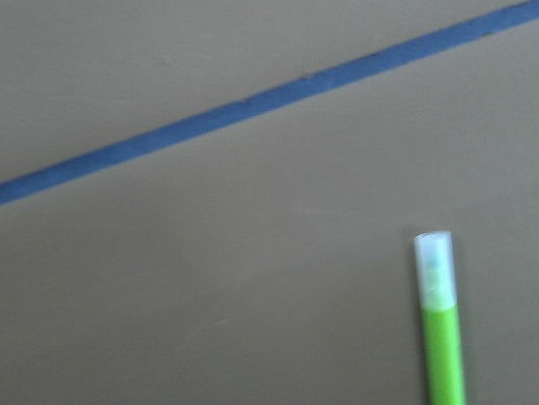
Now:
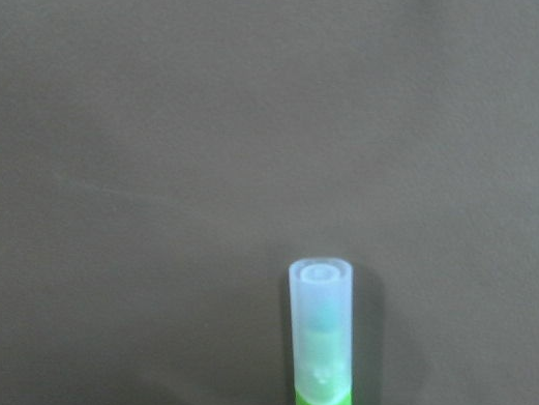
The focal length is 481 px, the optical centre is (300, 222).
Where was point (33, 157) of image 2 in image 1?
[282, 200]
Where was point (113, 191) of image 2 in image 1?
[322, 211]
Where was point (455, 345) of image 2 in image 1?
[508, 273]
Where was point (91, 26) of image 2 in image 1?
[313, 133]
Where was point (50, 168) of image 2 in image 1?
[290, 204]
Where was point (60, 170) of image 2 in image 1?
[295, 204]
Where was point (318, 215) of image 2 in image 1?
[426, 210]
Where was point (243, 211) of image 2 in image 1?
[388, 213]
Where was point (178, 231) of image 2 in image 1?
[355, 228]
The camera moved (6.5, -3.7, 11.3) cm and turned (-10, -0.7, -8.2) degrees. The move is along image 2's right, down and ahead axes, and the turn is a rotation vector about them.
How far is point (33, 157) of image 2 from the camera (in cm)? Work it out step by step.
In image 1: (282, 200)
Lens distortion: small
Without the rotation = (282, 200) rotated by (10, 0.7, 8.2) degrees = (297, 113)
Disparity in x = 297 - 33 = 264 px
Pixels from centre = 297 - 300 = -3 px
Depth = (focal length · move right - pixels from centre · move ahead) / disparity = (481 · 6.5 - (-3) · 11.3) / 264 = (3126.5 - (-33.9)) / 264 = 3160.4 / 264 = 12.0 cm
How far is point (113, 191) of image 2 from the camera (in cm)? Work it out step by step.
In image 1: (322, 211)
Lens distortion: small
Without the rotation = (322, 211) rotated by (10, 0.7, 8.2) degrees = (336, 130)
Disparity in x = 336 - 113 = 223 px
Pixels from centre = 336 - 300 = 36 px
Depth = (focal length · move right - pixels from centre · move ahead) / disparity = (481 · 6.5 - 36 · 11.3) / 223 = (3126.5 - 406.8) / 223 = 2719.7 / 223 = 12.2 cm
